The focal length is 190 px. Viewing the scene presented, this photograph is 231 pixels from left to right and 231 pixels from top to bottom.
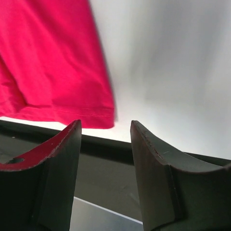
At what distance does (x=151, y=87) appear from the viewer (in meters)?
0.158

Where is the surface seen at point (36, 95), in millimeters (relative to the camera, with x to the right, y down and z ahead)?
(-96, -25, 226)

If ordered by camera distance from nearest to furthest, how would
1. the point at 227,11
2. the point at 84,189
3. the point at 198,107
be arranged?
the point at 227,11 < the point at 198,107 < the point at 84,189

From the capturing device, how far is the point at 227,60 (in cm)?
12.6

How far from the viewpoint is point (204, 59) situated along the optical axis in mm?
131

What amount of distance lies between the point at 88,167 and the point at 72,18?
173 mm

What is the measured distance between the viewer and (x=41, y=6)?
6.03 inches

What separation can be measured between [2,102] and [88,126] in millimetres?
147

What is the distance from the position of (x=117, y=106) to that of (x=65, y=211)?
10.7 centimetres

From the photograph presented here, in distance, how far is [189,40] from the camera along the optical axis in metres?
0.129

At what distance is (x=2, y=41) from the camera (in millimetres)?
207

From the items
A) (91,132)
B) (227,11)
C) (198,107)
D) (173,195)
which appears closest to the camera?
(173,195)

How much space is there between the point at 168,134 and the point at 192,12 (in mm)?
98

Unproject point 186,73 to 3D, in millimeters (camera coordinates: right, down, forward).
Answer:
(52, -31, 141)

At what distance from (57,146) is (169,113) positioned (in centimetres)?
10.5

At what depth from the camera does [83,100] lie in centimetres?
18.7

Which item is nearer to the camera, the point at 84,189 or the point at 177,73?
the point at 177,73

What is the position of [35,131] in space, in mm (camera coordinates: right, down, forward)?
(-118, 23, 273)

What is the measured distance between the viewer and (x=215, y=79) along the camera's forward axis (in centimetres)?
13.4

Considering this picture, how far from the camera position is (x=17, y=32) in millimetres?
190

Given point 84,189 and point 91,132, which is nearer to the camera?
point 91,132

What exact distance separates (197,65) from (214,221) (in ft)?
0.377

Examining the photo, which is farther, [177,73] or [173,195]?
[177,73]
